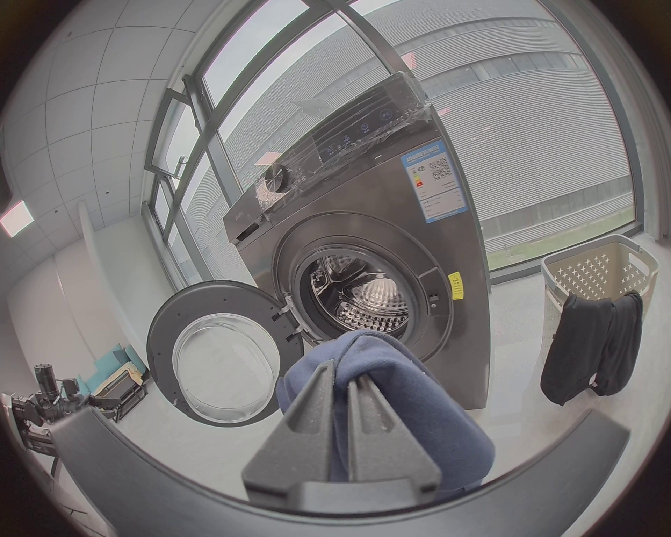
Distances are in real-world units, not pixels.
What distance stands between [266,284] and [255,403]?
0.35m

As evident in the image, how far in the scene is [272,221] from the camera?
0.40m

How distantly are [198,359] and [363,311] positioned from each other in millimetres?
586

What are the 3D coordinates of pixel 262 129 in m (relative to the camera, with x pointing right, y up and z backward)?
(-0.562, 1.054, -1.109)

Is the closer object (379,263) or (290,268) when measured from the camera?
(379,263)

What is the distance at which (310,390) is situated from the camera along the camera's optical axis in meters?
0.07

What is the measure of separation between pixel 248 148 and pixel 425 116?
154.7 centimetres

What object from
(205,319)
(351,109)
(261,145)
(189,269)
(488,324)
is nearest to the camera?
(351,109)

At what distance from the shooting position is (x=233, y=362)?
1.349ft

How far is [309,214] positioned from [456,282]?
29.8 centimetres

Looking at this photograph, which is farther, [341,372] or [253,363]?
[253,363]

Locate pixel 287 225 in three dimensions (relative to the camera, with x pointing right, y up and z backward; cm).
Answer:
(-10.7, 9.4, -38.6)

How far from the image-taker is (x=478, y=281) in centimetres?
25.4

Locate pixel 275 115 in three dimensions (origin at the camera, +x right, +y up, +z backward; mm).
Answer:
(-432, 1088, -1023)

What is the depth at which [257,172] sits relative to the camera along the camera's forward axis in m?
1.29

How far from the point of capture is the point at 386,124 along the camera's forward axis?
212mm

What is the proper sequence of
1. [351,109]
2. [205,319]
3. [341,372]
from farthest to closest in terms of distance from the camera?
[205,319], [351,109], [341,372]

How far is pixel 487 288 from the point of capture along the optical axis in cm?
25.2

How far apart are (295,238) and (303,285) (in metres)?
0.14

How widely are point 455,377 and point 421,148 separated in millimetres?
490

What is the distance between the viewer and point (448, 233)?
25.0cm

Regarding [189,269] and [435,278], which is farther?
[189,269]

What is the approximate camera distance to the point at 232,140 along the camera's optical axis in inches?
49.57
